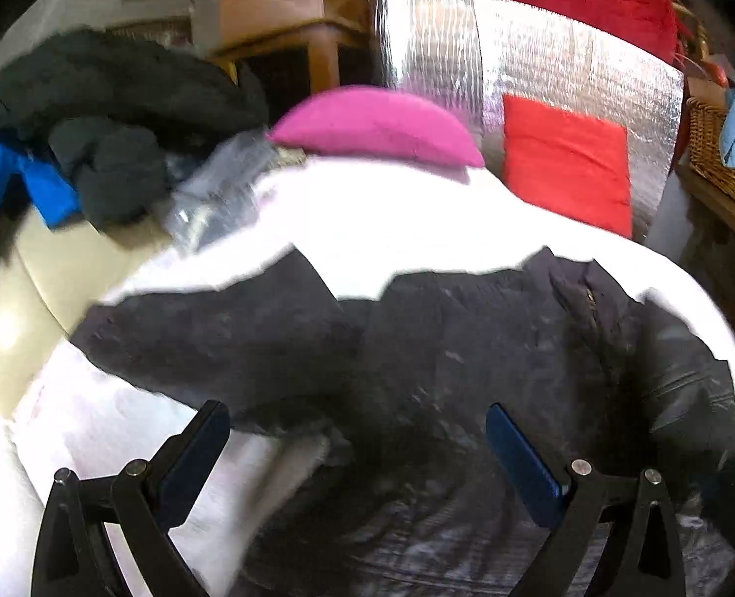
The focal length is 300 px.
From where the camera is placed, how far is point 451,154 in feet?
1.46

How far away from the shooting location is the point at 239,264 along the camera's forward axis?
1.336 feet

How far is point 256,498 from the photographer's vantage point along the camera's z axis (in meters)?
0.16

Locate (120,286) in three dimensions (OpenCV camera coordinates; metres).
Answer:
(-0.413, -0.028, 0.383)

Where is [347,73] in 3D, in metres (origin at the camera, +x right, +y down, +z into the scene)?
(-0.049, -0.656, 0.699)

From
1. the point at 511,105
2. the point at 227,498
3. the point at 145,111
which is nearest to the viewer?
the point at 227,498

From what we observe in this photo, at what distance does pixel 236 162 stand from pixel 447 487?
0.57 metres

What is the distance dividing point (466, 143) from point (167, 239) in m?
0.57

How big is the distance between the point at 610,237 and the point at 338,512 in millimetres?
699

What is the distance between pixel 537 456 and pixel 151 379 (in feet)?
0.93

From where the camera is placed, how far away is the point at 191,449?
73 millimetres

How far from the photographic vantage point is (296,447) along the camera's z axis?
0.19 metres

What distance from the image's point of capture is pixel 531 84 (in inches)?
23.94

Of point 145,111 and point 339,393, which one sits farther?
point 145,111

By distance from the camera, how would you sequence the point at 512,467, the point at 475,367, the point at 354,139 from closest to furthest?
the point at 512,467 → the point at 475,367 → the point at 354,139

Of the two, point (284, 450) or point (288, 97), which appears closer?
point (284, 450)

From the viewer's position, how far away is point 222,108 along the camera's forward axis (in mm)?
437

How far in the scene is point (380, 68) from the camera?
0.73m

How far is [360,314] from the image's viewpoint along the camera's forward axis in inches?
10.36

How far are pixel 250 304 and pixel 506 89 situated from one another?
0.89 meters

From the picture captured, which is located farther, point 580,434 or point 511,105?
point 511,105

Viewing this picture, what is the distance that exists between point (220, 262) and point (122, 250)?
199 mm

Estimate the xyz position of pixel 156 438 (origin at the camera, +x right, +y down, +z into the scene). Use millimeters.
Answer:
(-181, 119, 192)
